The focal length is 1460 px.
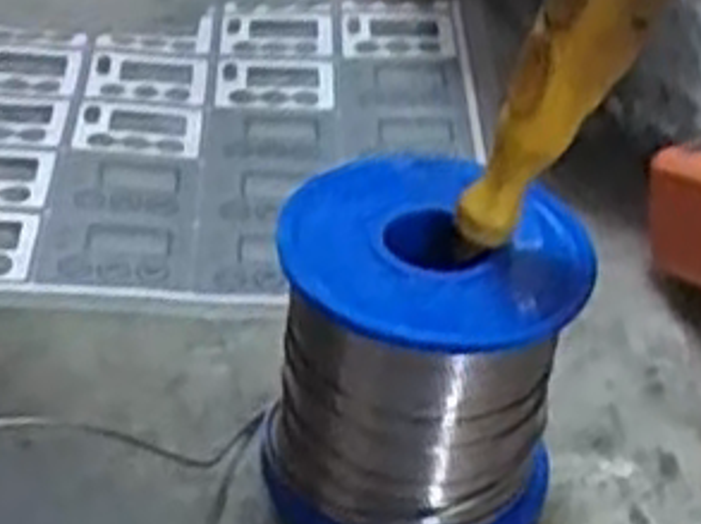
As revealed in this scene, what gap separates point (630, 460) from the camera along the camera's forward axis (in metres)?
0.350

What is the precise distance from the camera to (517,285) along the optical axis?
30.3 centimetres

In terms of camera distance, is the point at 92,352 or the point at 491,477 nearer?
the point at 491,477

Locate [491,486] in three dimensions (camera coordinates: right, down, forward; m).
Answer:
(0.030, 0.049, 0.317)

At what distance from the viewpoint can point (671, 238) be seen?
0.397 meters

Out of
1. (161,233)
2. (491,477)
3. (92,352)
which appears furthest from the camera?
(161,233)

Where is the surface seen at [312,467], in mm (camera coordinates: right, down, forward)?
(-9, 46, 326)

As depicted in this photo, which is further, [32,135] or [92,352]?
[32,135]

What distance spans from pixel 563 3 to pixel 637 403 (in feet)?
0.428

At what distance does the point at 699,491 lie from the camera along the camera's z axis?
344 mm

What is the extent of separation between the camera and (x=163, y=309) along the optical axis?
381mm

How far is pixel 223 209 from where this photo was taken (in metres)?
0.420

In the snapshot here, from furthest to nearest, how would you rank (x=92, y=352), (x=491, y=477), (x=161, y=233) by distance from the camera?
(x=161, y=233) → (x=92, y=352) → (x=491, y=477)

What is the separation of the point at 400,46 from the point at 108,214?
13.8cm

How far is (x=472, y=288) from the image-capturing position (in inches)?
11.77

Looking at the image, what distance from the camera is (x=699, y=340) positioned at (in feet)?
1.272

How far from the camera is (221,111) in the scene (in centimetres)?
46.8

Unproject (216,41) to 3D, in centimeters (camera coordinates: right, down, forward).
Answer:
(-4.7, -7.7, 50.4)

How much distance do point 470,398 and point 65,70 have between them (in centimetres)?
23.3

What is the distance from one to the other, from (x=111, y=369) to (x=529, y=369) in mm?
113

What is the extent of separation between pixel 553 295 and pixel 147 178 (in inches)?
6.50

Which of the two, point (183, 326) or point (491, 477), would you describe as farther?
point (183, 326)
